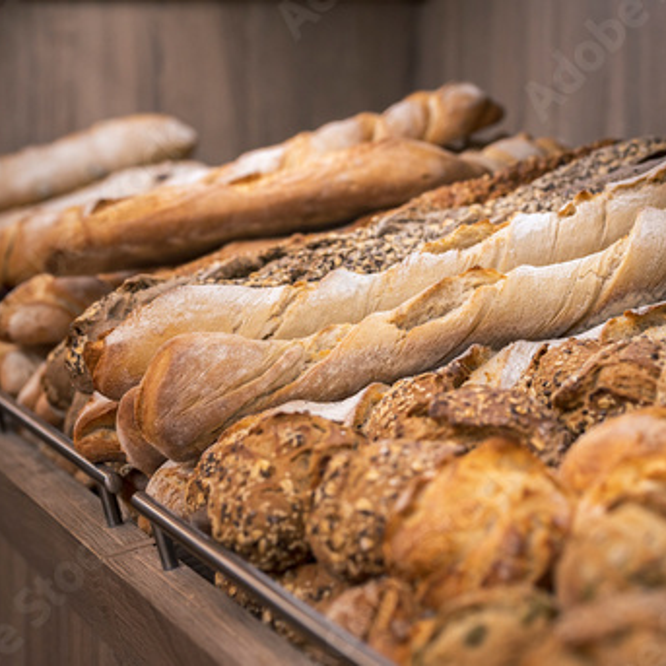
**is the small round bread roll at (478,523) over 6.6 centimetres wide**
Yes.

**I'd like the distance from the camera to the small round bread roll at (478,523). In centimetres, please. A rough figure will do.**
Estimated at 63 centimetres.

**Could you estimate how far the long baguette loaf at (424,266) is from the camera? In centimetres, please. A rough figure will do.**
Somewhere near 89 centimetres.

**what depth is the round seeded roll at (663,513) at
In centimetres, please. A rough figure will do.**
That's 59 centimetres.

